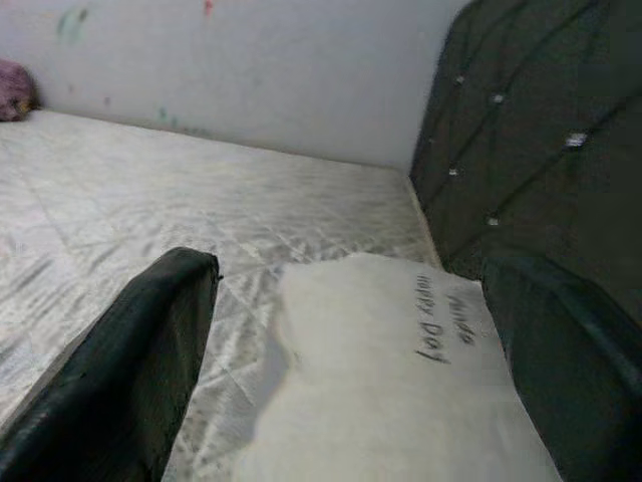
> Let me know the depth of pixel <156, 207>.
35.4 in.
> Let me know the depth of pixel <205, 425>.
19.0 in.
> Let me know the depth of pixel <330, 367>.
15.3 in.
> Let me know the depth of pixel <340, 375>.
14.9 in.
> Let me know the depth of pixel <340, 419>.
13.3 in.
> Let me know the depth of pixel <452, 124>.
37.4 in.
